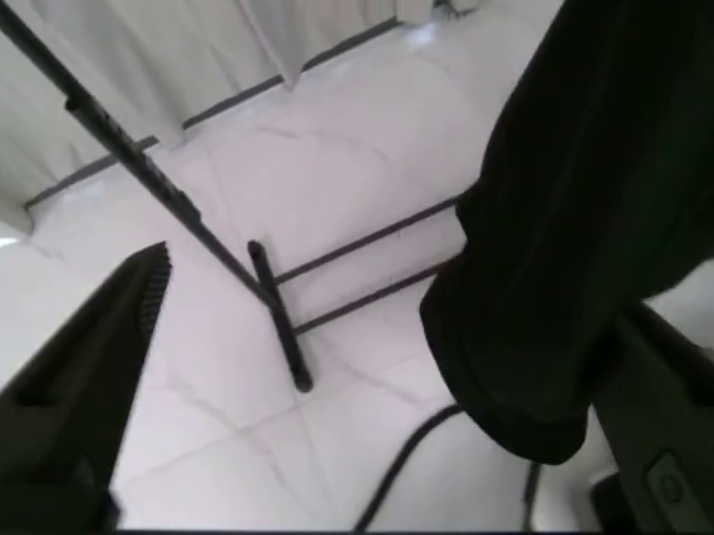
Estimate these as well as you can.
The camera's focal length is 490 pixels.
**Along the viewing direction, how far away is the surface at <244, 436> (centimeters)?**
105.9

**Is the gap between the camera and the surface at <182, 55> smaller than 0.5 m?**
no

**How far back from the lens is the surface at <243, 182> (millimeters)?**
1330

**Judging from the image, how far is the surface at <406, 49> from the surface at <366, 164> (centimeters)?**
40.1

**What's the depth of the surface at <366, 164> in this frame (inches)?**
50.9

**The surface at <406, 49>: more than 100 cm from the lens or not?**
yes

